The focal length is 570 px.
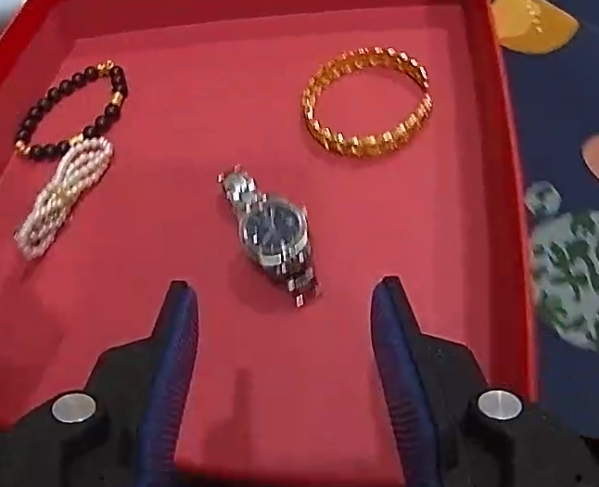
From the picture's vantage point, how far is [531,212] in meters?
0.201

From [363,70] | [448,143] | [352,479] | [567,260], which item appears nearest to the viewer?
[352,479]

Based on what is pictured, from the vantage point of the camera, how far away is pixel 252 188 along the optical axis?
0.222 m

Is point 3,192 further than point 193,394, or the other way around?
point 3,192

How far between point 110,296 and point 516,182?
15.4 cm

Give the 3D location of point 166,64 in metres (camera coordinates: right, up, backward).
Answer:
(-0.070, 0.093, -0.287)

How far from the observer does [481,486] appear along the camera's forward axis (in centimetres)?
7.1

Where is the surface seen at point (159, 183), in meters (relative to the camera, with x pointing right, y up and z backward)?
(-0.061, 0.025, -0.244)

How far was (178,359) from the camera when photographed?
9.9 centimetres

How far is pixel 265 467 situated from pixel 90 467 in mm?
111

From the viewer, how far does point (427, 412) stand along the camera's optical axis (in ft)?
0.268

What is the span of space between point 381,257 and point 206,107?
0.116 metres

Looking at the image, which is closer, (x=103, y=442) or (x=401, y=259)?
(x=103, y=442)

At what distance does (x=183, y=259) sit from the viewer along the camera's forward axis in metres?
0.220

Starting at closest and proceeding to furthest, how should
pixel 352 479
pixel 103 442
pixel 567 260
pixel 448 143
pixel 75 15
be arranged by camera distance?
pixel 103 442 < pixel 352 479 < pixel 567 260 < pixel 448 143 < pixel 75 15

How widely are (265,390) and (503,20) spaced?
0.202m

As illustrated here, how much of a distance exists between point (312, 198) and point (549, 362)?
10.9cm

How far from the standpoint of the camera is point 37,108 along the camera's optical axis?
28.1 cm

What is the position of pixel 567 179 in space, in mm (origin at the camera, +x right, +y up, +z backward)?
(103, 22, -204)

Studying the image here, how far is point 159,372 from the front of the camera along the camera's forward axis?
0.299 feet

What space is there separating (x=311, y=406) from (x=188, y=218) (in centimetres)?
9.4

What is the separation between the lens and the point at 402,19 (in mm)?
269

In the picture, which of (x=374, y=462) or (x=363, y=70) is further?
(x=363, y=70)
